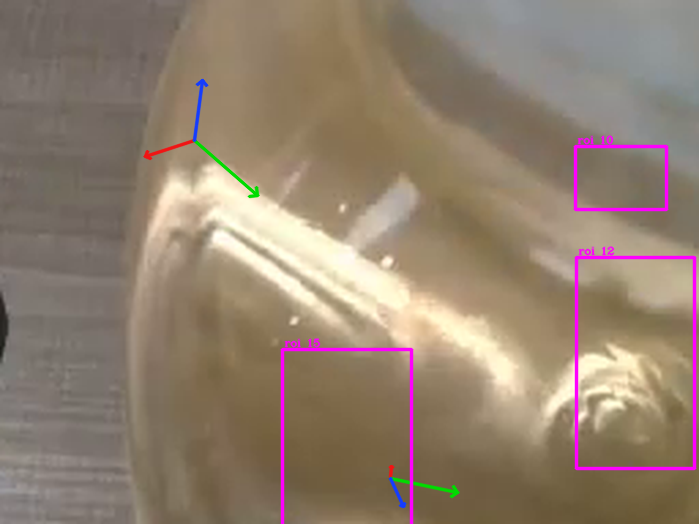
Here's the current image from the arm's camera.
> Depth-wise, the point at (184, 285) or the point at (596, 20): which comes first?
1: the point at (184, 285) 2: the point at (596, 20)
1
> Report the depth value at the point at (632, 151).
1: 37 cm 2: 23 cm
2
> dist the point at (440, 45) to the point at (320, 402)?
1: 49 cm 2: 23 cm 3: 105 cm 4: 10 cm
4
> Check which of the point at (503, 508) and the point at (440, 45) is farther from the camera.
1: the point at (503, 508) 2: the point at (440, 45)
2
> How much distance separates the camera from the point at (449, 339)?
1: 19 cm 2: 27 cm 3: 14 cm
1
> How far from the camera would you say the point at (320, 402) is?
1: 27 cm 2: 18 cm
2
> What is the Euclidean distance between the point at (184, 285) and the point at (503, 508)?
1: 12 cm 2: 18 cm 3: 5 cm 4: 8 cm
4
